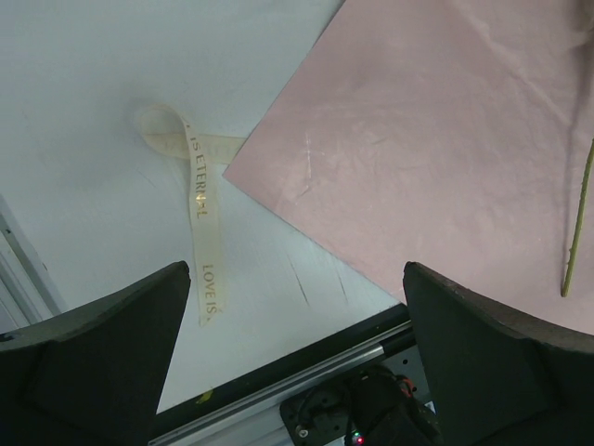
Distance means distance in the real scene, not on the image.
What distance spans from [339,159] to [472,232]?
0.174 meters

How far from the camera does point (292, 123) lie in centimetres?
33.7

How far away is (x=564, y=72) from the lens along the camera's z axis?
1.245 ft

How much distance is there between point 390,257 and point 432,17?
23.6 cm

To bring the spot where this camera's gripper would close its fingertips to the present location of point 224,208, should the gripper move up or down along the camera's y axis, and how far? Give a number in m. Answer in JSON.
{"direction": "up", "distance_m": 0.036}

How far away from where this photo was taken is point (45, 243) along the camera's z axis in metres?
0.317

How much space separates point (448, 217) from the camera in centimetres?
38.9

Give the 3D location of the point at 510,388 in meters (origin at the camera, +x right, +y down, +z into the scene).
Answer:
(0.043, 0.033, 0.074)

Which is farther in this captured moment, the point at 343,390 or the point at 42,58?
the point at 343,390

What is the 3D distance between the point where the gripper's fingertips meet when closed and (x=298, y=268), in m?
0.219

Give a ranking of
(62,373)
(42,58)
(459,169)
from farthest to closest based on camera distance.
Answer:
(459,169) > (42,58) > (62,373)

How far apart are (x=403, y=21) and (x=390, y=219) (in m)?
0.187

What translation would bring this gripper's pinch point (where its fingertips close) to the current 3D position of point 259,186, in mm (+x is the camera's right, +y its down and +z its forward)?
(-36, -57, 193)

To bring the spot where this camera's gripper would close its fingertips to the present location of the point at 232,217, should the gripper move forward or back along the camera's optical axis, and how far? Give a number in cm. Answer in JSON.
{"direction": "forward", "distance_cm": 19.4}

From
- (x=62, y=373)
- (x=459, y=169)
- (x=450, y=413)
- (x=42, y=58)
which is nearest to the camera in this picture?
(x=62, y=373)

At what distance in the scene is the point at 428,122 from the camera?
1.187 feet

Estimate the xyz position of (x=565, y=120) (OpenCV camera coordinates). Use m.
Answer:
(0.290, -0.118, 0.392)

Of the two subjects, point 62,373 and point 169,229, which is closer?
point 62,373

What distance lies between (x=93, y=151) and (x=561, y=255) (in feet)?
1.679

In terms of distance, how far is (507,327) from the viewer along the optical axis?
0.080 metres

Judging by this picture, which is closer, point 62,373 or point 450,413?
point 62,373

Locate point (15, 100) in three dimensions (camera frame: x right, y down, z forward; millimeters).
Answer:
(-229, -103, 290)

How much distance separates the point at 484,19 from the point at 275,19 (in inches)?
8.12

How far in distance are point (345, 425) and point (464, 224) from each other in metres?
0.259

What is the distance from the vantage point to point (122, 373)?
94mm

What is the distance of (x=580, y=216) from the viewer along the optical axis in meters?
0.420

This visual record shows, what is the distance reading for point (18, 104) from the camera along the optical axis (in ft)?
0.955
